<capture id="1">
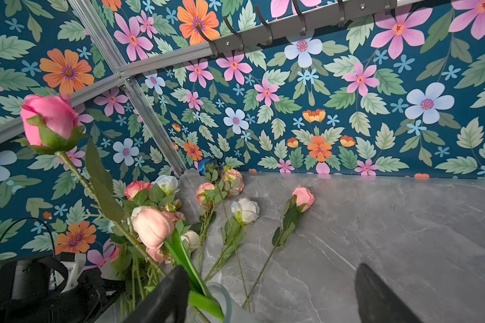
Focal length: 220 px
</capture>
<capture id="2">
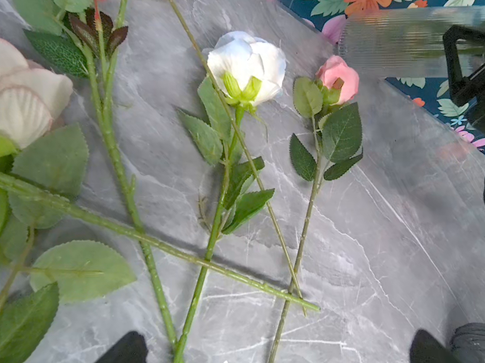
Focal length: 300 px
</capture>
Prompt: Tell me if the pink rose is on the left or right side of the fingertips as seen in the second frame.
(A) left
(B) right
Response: B

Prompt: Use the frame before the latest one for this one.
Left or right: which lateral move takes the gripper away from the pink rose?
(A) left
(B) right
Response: B

